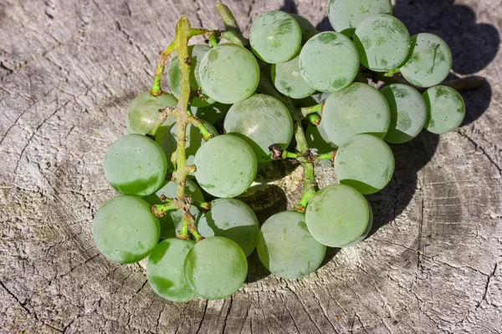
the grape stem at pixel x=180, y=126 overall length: 2.2 inches
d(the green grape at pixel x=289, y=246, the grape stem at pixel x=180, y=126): 1.6 inches
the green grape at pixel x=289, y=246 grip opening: 0.7 inches
